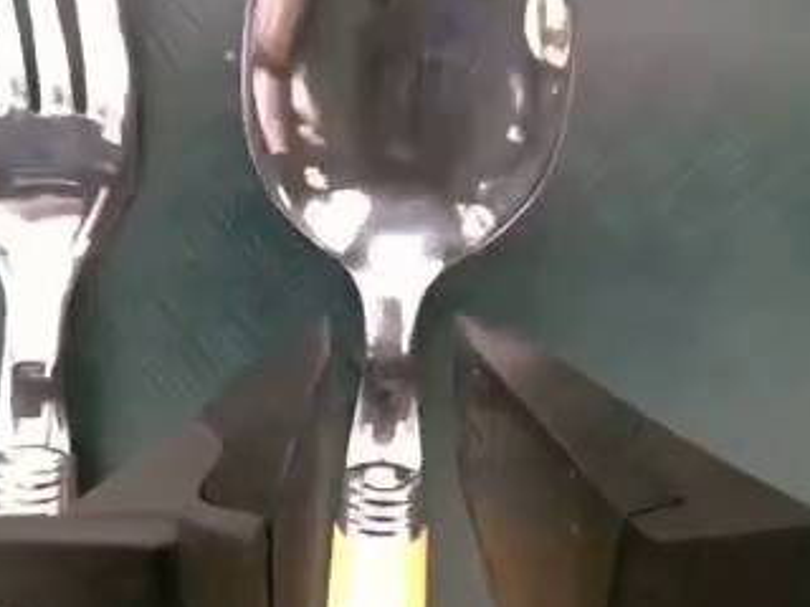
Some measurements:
Input: If the hand keeps moving straight where it points, how far until the fingertips are level with the spoon located at <408, 51> in centimetres?
Output: 0.8 centimeters.
Input: how far till the fingertips are even with the fork located at <36, 153>
(Unit: centimetres)
Output: 1.1 centimeters.
Input: side-to-side offset of the orange handle located at <380, 562> from fingertips
(Unit: centimetres)
Output: 0.1 centimeters left.
Input: Relative to the hand, does the fork located at <36, 153> fall on the left or right?
Output: Left.
Input: So if I just push forward from here, do I pass within 1.6 centimeters of the spoon located at <408, 51>?
Output: No.
